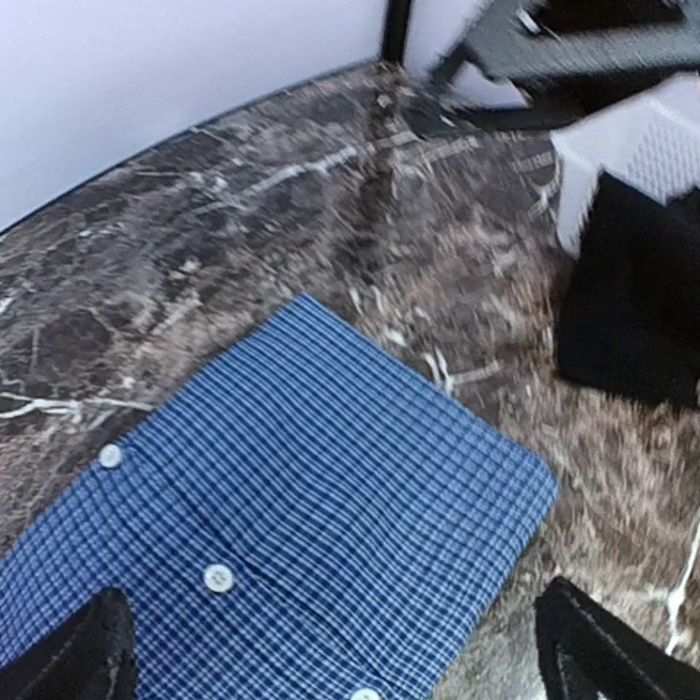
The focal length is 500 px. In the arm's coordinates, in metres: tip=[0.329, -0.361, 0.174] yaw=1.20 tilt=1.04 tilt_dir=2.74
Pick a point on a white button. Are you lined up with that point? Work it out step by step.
White button: pixel (218, 576)
Where the gripper would land if lowered straight down: (322, 642)
Gap right in the picture ≈ -0.046 m
Gap up in the picture ≈ 0.028 m
Picture right, in the arm's axes = (cos(yaw), sin(yaw)) = (cos(1.20), sin(1.20)) = (0.362, 0.932)
Picture up, in the arm's axes = (-sin(yaw), cos(yaw)) = (-0.932, 0.362)
Move = gap right × picture right + gap up × picture up = -0.046 × (0.362, 0.932) + 0.028 × (-0.932, 0.362) = (-0.043, -0.033) m
Target = tip + move = (0.329, -0.361) + (-0.043, -0.033) = (0.286, -0.394) m
Distance to move = √((-0.043)² + (-0.033)²) = 0.054 m
Lined up (within 0.02 m)? 0.054 ≥ 0.02, so no
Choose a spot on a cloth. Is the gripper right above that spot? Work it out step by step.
Cloth: pixel (659, 298)
Where the gripper would land if lowered straight down: (322, 642)
Gap right in the picture ≈ 0.258 m
Gap up in the picture ≈ 0.208 m
Picture right, in the arm's axes = (cos(yaw), sin(yaw)) = (cos(1.20), sin(1.20)) = (0.362, 0.932)
Picture up, in the arm's axes = (-sin(yaw), cos(yaw)) = (-0.932, 0.362)
Move = gap right × picture right + gap up × picture up = 0.258 × (0.362, 0.932) + 0.208 × (-0.932, 0.362) = (-0.100, 0.316) m
Target = tip + move = (0.329, -0.361) + (-0.100, 0.316) = (0.229, -0.045) m
Distance to move = √((-0.100)² + 0.316²) = 0.331 m
Lined up (within 0.02 m)? 0.331 ≥ 0.02, so no
